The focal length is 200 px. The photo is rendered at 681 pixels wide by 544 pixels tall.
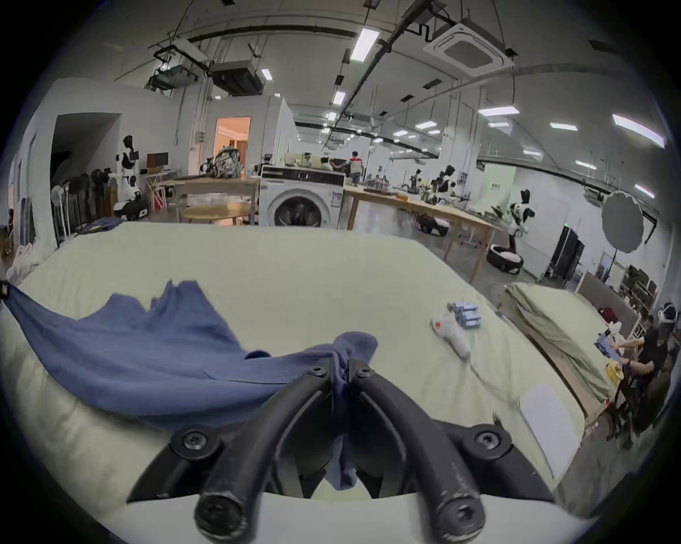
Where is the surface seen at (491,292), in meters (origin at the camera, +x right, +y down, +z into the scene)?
(1.827, 0.239, 1.986)

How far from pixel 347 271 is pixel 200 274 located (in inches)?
16.96

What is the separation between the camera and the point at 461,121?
14.464 feet

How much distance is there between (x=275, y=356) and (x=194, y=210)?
1.86 m

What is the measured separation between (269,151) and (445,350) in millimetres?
6484

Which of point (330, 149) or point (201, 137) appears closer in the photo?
point (201, 137)

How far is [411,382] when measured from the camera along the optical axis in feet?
0.97

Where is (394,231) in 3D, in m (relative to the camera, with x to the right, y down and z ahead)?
(1.119, -0.830, 3.989)

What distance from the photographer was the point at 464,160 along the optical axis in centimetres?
500.9

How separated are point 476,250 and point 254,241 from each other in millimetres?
4514

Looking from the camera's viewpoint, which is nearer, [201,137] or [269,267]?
[269,267]

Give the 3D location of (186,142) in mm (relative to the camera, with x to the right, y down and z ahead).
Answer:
(-4286, -3625, 3734)

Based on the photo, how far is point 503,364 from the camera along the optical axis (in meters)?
0.33

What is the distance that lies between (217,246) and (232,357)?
49.7 centimetres

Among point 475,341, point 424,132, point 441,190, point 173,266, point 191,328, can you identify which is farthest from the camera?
point 424,132

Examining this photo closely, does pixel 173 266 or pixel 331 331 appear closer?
pixel 331 331

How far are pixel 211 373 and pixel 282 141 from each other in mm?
7570

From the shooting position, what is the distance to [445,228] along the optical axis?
3.84 m

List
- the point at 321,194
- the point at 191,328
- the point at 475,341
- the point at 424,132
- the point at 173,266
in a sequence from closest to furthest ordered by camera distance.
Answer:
the point at 191,328
the point at 475,341
the point at 173,266
the point at 321,194
the point at 424,132

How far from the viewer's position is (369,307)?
0.47 metres

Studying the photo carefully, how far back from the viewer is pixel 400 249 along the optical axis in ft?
2.91

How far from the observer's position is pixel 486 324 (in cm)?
46.7

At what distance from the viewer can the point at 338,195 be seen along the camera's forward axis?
1366 mm
